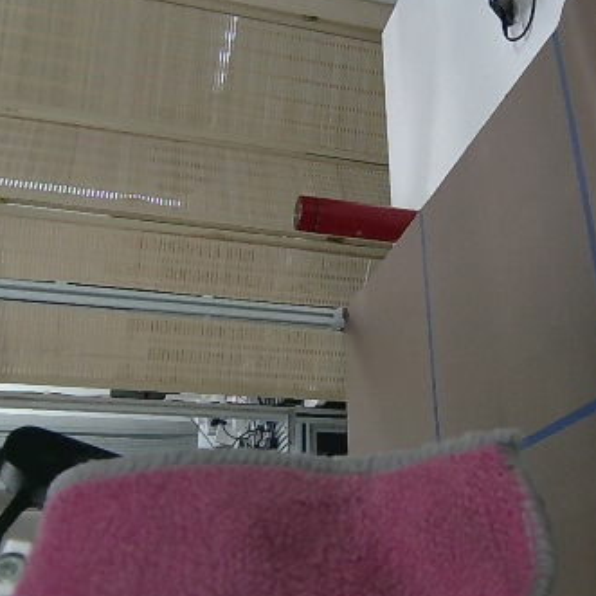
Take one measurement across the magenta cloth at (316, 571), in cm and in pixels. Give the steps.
Actual size ~ 12.0 cm
Opposite edges: (18, 588), (550, 559)
Size in pixels = sqrt((550 - 18)**2 + (588 - 559)**2) = 533 px
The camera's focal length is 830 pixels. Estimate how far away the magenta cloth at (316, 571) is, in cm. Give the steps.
Depth = focal length * actual size / size in pixels = 830 * 12.0 / 533 = 18.7 cm
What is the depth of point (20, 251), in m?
1.973
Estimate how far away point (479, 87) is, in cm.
131.9
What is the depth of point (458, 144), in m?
1.384
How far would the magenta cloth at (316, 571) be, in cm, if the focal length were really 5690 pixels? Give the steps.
Depth = focal length * actual size / size in pixels = 5690 * 12.0 / 533 = 128.1 cm
